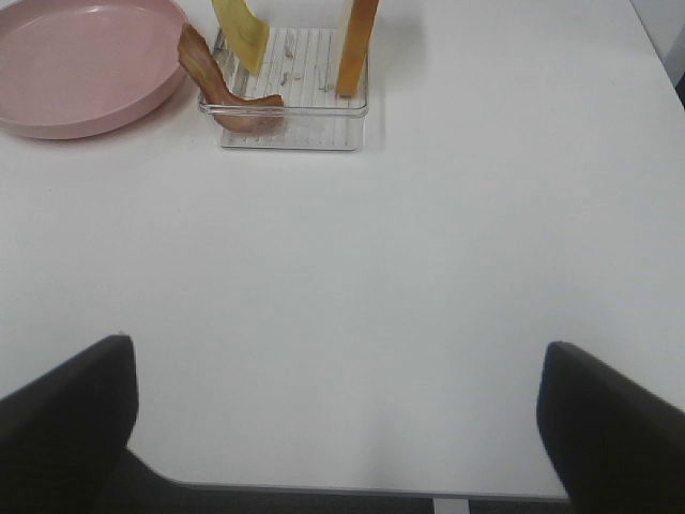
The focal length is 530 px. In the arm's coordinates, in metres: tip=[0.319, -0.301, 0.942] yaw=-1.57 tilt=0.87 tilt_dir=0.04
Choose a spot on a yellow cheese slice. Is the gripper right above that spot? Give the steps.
Yellow cheese slice: at (246, 32)
Spot straight below the gripper: (354, 473)
Gap right in the picture ≈ -0.092 m
Gap up in the picture ≈ 0.378 m
Picture right, in the arm's axes = (cos(yaw), sin(yaw)) = (cos(-1.57), sin(-1.57)) = (0.001, -1.000)
Picture up, in the arm's axes = (-sin(yaw), cos(yaw)) = (1.000, 0.001)
Move = gap right × picture right + gap up × picture up = -0.092 × (0.001, -1.000) + 0.378 × (1.000, 0.001) = (0.378, 0.092) m
Target = tip + move = (0.319, -0.301) + (0.378, 0.092) = (0.697, -0.209) m
Distance to move = √(0.378² + 0.092²) = 0.389 m
Lined up (within 0.02 m)? 0.389 ≥ 0.02, so no
